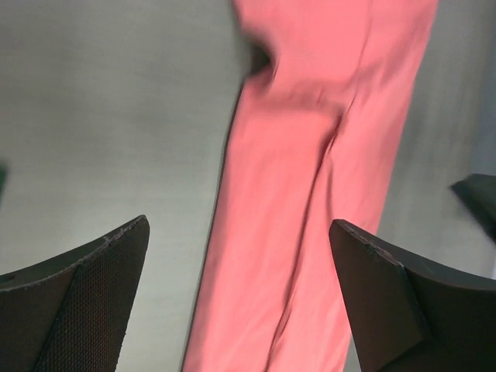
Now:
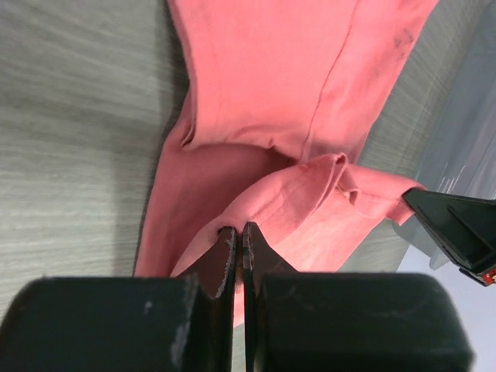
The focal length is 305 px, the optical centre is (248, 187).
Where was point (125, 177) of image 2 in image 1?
[208, 152]
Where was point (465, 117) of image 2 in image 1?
out of view
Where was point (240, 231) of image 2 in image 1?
on the gripper
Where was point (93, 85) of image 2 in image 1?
[183, 91]
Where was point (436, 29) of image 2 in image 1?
[459, 12]
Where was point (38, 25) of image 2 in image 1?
[154, 61]
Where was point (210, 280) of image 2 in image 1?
on the gripper
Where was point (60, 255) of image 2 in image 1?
[171, 208]
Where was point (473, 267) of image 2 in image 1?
out of view
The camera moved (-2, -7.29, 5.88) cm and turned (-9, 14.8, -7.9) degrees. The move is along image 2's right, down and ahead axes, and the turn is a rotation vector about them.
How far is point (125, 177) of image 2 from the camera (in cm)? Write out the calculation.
Match in image 1: (208, 152)
Lens distortion: small
Without the rotation = (208, 152) rotated by (9, -14.8, 7.9) degrees = (130, 86)
Parallax in y = 86 - 177 = -91 px
Pixels from centre = 86 - 187 = -101 px
Depth = (focal length * move down - pixels from centre * move ahead) / parallax = (305 * (-7.29) - (-101) * 5.88) / (-91) = (-2223.45 - (-593.88)) / (-91) = -1629.57 / (-91) = 17.9 cm
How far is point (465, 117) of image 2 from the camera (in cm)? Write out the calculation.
Match in image 1: out of view, so can't triangulate
Depth ~ 57.1 cm
